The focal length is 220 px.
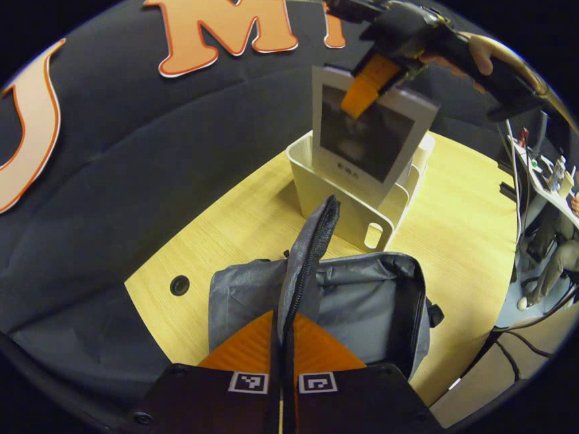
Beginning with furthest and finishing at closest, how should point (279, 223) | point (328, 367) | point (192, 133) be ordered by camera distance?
1. point (279, 223)
2. point (192, 133)
3. point (328, 367)

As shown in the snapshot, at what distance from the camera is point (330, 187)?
1.207 ft

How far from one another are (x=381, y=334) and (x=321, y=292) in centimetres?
14.9

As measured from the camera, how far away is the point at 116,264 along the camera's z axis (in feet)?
1.316

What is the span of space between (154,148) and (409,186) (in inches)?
21.78

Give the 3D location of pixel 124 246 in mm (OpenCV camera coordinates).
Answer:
(-396, 75, 401)

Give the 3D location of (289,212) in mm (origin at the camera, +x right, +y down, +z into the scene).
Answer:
(1, -12, 543)

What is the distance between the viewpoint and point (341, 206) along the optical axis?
393mm

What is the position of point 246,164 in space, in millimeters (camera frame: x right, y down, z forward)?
(-124, -174, 599)

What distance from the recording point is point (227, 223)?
548mm

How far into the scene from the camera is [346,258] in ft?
1.222

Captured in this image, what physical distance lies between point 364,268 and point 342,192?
0.161 meters

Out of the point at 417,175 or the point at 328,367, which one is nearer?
the point at 328,367

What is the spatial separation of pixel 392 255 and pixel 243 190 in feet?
1.470

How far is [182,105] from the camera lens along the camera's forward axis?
1.089 feet

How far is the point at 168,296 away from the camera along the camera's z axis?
16.77 inches

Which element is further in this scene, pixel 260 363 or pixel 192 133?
pixel 192 133

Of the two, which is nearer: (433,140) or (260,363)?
(260,363)

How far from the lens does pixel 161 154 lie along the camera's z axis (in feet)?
1.203

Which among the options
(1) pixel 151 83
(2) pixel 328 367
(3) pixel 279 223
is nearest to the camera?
(2) pixel 328 367

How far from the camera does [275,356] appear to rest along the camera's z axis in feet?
0.271

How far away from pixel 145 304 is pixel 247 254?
0.317 m

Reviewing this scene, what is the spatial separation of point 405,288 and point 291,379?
1.191ft
